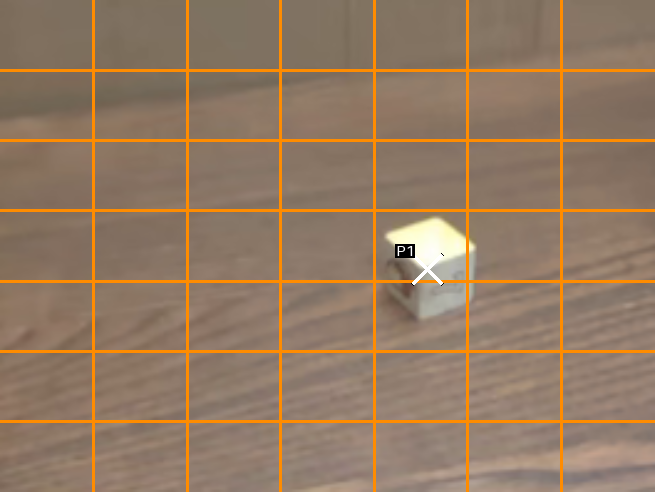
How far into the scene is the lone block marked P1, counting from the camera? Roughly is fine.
37 centimeters.

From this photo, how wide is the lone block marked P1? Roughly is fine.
4 centimeters.

